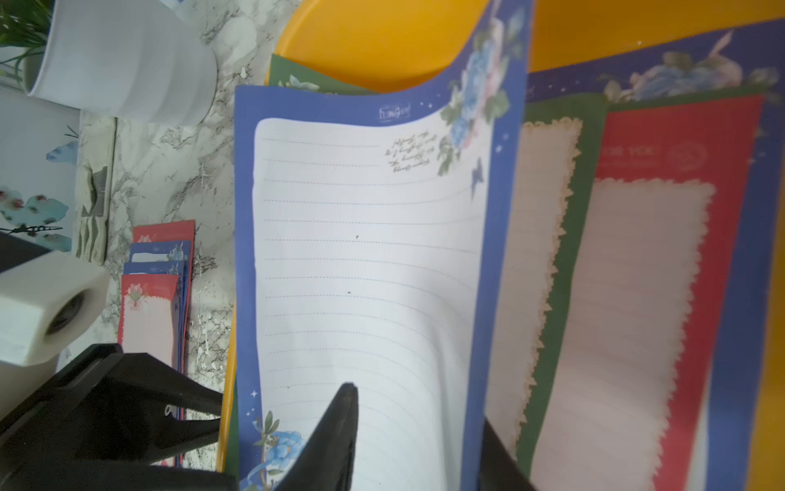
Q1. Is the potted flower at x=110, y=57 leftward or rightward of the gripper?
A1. Left

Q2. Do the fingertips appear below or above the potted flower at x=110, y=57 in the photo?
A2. Below

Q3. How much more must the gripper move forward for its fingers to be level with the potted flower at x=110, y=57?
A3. About 7.7 in

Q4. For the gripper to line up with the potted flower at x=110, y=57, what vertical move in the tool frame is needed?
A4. Up: 4.5 in

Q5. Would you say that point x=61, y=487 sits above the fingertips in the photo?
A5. No

